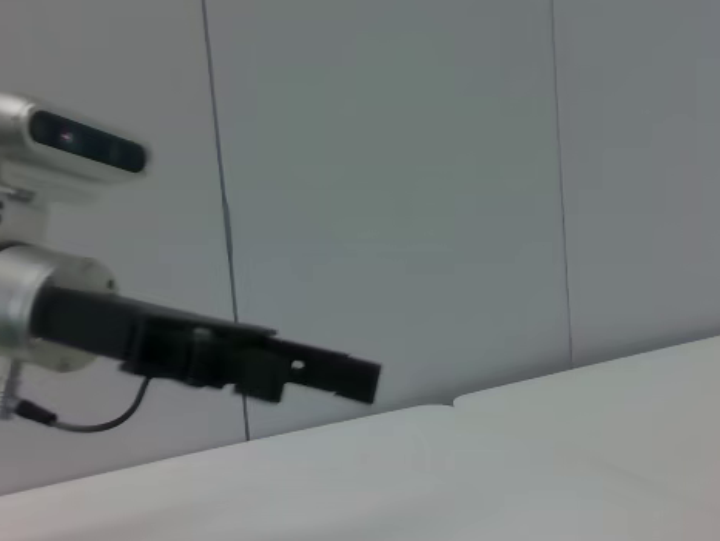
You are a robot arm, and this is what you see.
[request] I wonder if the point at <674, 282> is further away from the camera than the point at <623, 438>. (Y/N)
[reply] Y.
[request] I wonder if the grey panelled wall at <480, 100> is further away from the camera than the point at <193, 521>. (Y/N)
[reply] Y.
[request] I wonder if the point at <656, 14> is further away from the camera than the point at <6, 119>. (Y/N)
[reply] Y.
